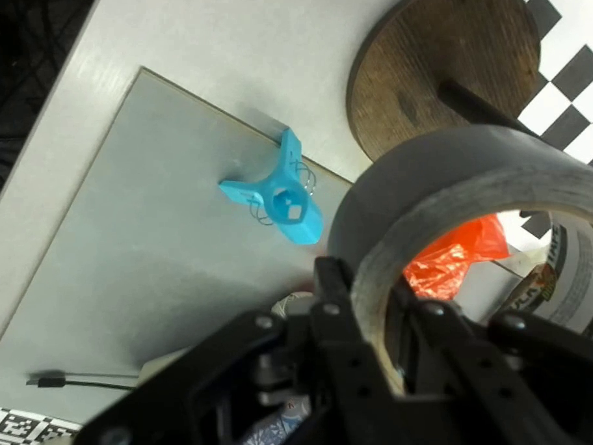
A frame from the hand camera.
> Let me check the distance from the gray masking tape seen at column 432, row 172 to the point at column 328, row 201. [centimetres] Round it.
33 cm
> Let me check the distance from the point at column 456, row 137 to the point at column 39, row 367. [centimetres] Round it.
51 cm
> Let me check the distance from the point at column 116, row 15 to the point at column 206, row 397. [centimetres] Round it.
32 cm
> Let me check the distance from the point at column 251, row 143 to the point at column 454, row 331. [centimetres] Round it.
32 cm
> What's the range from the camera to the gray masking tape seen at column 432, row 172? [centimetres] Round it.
The gray masking tape seen at column 432, row 172 sits about 14 cm away.
